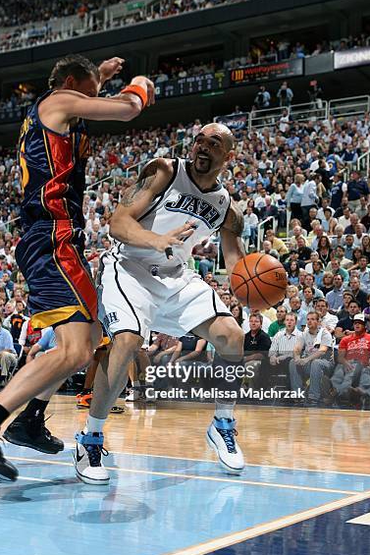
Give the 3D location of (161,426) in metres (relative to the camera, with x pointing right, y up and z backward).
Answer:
(-0.22, -1.39, -7.03)

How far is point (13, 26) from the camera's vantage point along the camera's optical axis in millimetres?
34795

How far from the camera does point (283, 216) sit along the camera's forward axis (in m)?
14.6

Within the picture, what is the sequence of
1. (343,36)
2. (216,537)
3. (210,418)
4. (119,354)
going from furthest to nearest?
(343,36)
(210,418)
(119,354)
(216,537)

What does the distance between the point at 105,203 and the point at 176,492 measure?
1504cm

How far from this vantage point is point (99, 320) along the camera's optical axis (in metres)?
4.23

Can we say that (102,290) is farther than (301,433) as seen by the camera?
No

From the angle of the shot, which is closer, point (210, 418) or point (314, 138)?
point (210, 418)

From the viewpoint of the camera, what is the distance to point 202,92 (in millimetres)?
27433

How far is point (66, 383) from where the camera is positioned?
38.3 ft

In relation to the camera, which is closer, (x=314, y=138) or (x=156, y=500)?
(x=156, y=500)

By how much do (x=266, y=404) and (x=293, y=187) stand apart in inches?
231

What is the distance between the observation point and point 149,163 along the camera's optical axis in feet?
14.3

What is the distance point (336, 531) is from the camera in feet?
9.53

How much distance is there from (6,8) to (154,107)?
427 inches

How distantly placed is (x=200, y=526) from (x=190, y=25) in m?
27.0

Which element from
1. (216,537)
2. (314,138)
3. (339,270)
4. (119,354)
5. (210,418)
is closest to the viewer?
(216,537)

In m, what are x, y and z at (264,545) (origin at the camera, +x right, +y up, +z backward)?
(0.28, -0.95, -2.69)

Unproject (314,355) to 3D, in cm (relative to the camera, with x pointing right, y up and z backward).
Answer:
(162, -97, -945)

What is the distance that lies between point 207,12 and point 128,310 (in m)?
25.4

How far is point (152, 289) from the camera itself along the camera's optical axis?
4.37 m

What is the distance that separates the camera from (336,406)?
9.20 metres

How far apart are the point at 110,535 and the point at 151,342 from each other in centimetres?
794
